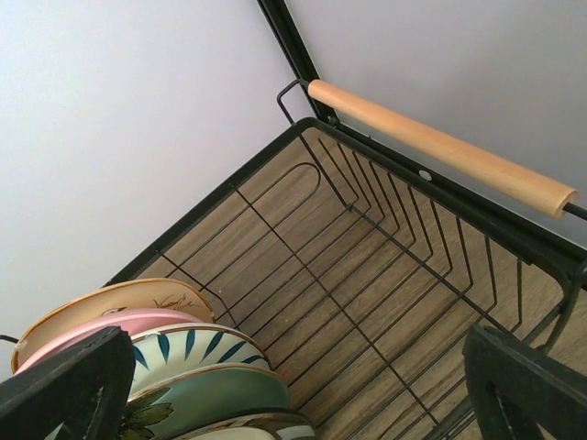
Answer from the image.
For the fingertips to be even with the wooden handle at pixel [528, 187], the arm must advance 11.3 centimeters.
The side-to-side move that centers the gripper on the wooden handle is 12.7 centimeters to the right.
